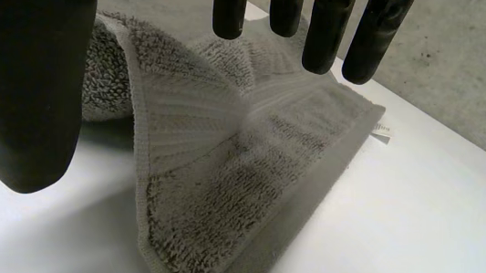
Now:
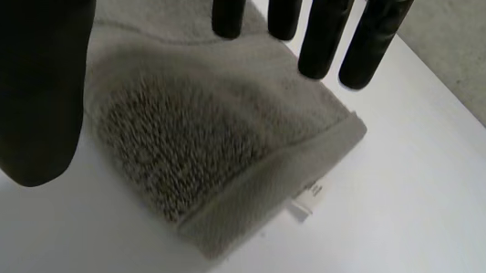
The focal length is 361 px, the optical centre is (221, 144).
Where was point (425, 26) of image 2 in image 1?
[457, 103]
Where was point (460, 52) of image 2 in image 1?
out of view
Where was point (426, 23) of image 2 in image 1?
[457, 100]
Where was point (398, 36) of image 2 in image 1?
[431, 118]
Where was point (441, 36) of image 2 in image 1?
[478, 111]
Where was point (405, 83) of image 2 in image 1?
[468, 173]
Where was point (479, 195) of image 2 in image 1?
out of view
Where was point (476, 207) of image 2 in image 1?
out of view
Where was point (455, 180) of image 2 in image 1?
out of view
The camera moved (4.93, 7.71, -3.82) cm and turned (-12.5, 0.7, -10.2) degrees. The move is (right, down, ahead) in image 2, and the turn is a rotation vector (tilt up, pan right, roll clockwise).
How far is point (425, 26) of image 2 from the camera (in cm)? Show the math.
Same point in image 1: (457, 103)
Lens distortion: small
Corrected for the turn = (457, 103) rotated by (12.5, -0.7, 10.2) degrees = (470, 65)
Disparity in x = 470 - 425 = 45 px
Pixels from centre = 470 - 221 = 249 px
Depth = (focal length · move right - pixels from centre · move ahead) / disparity = (361 · 4.93 - 249 · (-3.82)) / 45 = (1779.73 - (-951.18)) / 45 = 2730.91 / 45 = 60.7 cm
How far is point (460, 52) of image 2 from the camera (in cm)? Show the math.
Same point in image 1: out of view, so can't triangulate
Depth by eye ≈ 58.2 cm
